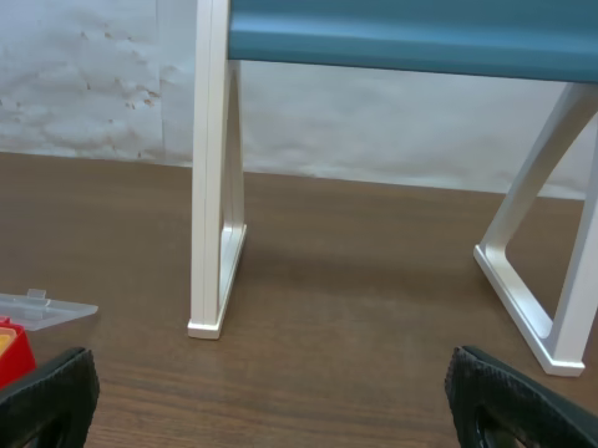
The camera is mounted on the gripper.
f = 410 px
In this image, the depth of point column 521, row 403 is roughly 3 in.
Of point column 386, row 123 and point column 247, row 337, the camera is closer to point column 247, row 337.
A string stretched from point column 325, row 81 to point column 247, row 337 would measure 15 in.
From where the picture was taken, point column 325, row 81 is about 22 in away.
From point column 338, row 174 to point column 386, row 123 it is 4 in.
